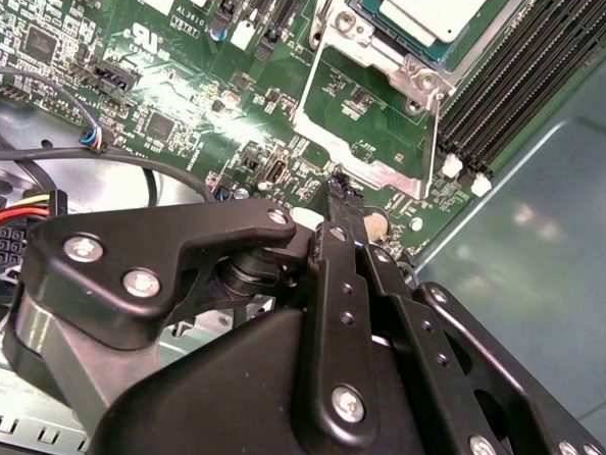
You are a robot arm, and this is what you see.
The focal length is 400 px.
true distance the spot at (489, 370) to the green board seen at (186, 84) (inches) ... 6.6
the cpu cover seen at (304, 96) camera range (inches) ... 7.5
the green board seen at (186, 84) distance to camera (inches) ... 7.4
